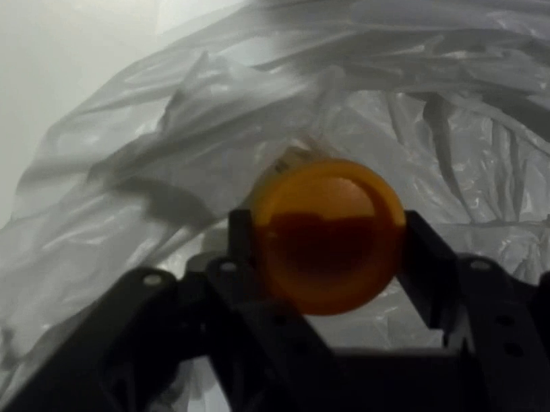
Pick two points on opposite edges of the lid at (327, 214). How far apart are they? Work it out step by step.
Real size ~ 5.1 cm
Endpoints: (320, 158), (340, 313)
Size in the image = sqrt((340 - 320)**2 + (313 - 158)**2) = 156 px
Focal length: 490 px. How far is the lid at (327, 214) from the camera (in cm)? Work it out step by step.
Distance = focal length * real size / size in the image = 490 * 5.1 / 156 = 16.0 cm
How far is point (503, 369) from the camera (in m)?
0.082
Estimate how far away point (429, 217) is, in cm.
21.2
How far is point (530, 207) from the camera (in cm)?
21.4
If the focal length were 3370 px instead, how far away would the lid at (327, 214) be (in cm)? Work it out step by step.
Distance = focal length * real size / size in the image = 3370 * 5.1 / 156 = 110.2 cm
